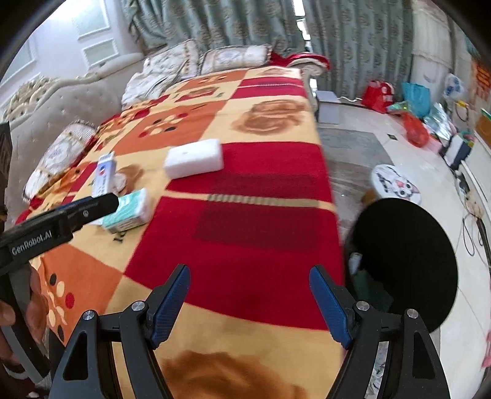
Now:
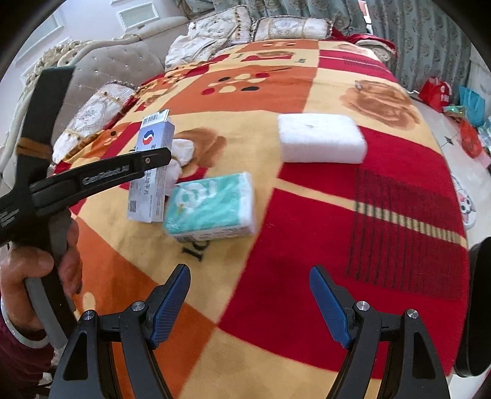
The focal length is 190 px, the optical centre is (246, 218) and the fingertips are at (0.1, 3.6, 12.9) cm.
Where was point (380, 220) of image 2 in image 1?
[227, 202]
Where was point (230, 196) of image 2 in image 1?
[134, 203]
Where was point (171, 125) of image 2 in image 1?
[115, 163]
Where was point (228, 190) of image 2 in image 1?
[133, 200]
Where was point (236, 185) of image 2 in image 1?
[137, 197]
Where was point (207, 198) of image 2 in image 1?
[124, 206]
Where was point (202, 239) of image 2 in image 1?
[121, 229]
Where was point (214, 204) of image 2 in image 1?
[126, 208]
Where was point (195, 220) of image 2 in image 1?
[116, 218]
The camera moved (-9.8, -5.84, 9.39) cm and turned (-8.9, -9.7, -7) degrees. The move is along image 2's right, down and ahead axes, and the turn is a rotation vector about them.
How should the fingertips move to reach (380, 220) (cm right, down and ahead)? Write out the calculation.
Match in image 1: (227, 202)
Lens distortion: too large to triangulate
Depth ≈ 13.6 cm
Right of the camera ≈ 11.7 cm
Down from the camera ≈ 0.2 cm
Offset = (right, down, depth) - fingertips = (11.7, 0.2, 13.6) - (0.1, 3.6, 12.9) = (11.6, -3.4, 0.7) cm
If I closed now, would that point be between the fingertips? no
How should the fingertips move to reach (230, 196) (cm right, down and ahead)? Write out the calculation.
Match in image 1: (134, 203)
Lens distortion: too large to triangulate
Depth ≈ 15.3 cm
Right of the camera = (x - centre x) × depth / focal length = (230 - 246) × 15.3 / 190 = -1.3 cm
Down from the camera = (y - centre y) × depth / focal length = (196 - 218) × 15.3 / 190 = -1.8 cm
Offset = (right, down, depth) - fingertips = (-1.3, -1.8, 15.3) - (0.1, 3.6, 12.9) = (-1.4, -5.4, 2.4) cm
If I closed now, would that point be between the fingertips? no
